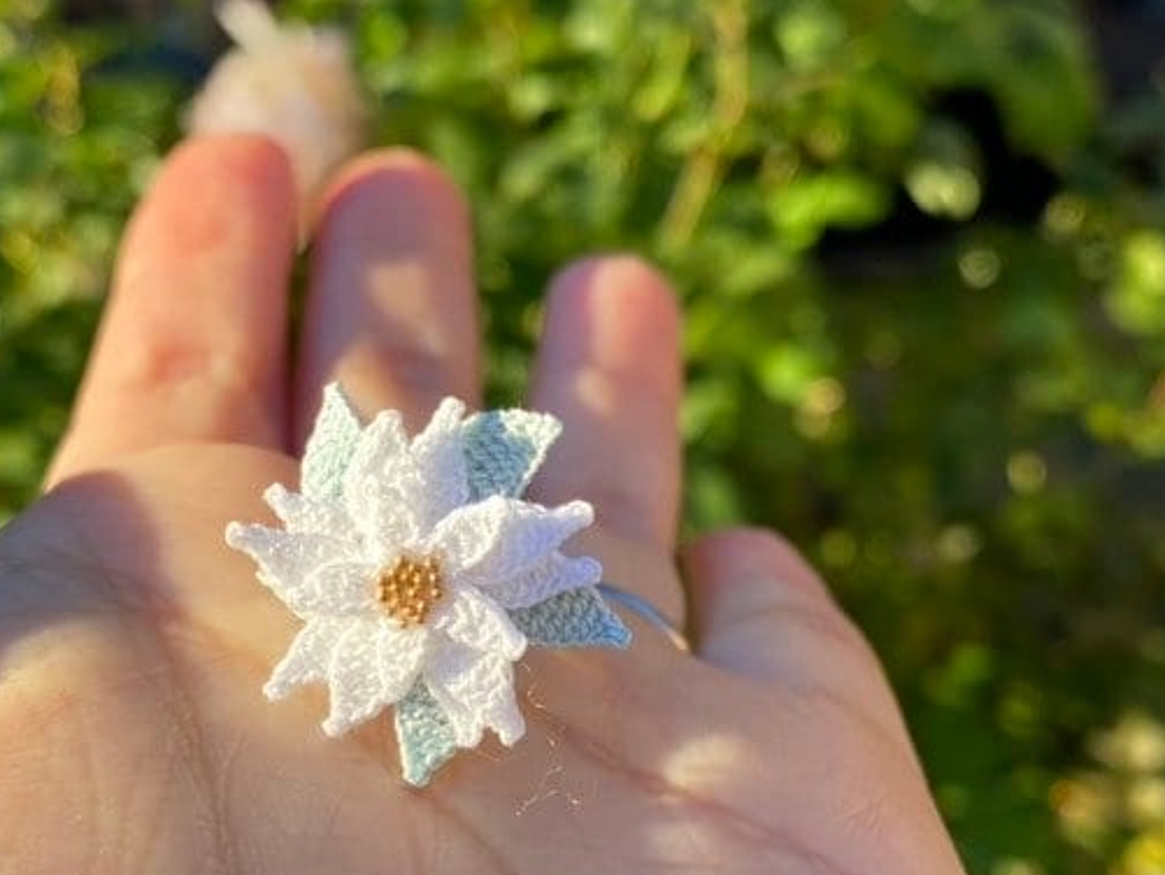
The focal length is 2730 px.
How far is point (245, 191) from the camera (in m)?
0.244
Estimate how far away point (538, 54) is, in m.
0.281
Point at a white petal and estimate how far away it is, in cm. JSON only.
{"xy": [503, 536], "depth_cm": 20.4}
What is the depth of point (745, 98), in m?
0.262
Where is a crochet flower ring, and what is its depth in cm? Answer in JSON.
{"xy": [424, 573], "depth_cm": 20.6}
